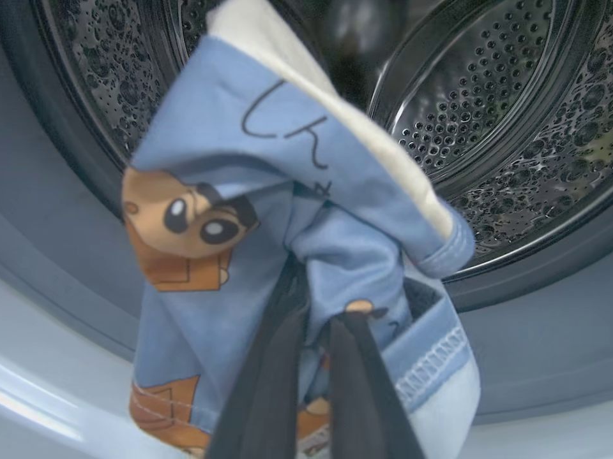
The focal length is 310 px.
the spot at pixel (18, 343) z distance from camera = 160 mm
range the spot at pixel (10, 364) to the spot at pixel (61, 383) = 28 mm
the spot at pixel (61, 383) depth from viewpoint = 175 mm
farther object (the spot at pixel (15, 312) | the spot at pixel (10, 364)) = the spot at pixel (10, 364)
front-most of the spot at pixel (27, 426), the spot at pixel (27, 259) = the spot at pixel (27, 259)
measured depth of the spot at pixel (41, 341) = 158 mm
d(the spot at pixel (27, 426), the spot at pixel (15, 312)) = 78 mm
